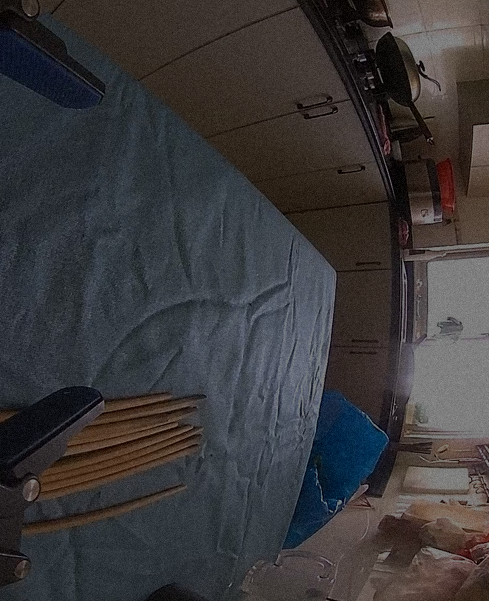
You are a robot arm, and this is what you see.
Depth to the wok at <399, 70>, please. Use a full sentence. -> Seen from the camera, the wok at <399, 70> lies at a depth of 0.889 m.
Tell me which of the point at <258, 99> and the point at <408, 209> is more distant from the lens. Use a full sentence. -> Of the point at <258, 99> and the point at <408, 209>, the one with the larger depth is the point at <408, 209>.
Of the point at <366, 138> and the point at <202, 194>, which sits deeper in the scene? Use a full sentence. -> Between the point at <366, 138> and the point at <202, 194>, the object deeper in the scene is the point at <366, 138>.
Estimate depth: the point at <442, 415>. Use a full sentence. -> The range from the camera to the point at <442, 415> is 1.695 m.
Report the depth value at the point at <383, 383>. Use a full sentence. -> In this image, the depth of the point at <383, 383> is roughly 1.387 m.
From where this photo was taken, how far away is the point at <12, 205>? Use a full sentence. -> From where the picture was taken, the point at <12, 205> is about 0.144 m away.
